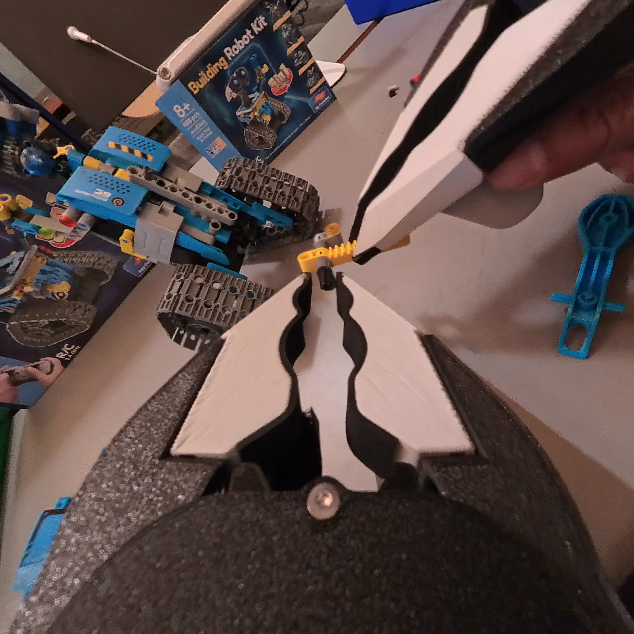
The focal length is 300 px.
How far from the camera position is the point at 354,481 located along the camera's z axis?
0.571ft

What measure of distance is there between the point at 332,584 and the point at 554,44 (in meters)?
0.125

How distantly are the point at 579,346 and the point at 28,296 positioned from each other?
516 mm

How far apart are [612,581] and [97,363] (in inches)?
18.75

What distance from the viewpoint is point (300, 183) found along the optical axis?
0.267 m

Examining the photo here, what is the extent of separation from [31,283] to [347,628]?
468 millimetres

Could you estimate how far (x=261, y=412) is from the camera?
7.3cm

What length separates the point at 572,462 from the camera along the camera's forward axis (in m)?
0.130

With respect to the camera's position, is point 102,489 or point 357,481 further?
point 357,481

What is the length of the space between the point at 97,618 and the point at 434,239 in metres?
0.231

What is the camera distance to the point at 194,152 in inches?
72.56

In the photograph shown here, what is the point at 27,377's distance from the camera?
406 mm

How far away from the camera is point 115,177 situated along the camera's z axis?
0.192 m

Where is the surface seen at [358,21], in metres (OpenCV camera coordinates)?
(0.068, -0.481, 0.465)

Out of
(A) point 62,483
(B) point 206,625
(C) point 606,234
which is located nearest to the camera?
(B) point 206,625

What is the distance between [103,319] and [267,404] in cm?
45.7

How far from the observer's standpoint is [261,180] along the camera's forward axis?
25.6cm

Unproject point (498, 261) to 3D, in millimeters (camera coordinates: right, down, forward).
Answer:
(116, -36, 185)

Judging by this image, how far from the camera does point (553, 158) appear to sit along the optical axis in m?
0.091

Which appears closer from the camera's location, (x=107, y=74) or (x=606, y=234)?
(x=606, y=234)

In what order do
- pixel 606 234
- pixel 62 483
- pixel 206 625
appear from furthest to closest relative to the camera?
pixel 62 483 → pixel 606 234 → pixel 206 625

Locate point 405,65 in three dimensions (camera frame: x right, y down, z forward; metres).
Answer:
(0.107, -0.302, 0.344)
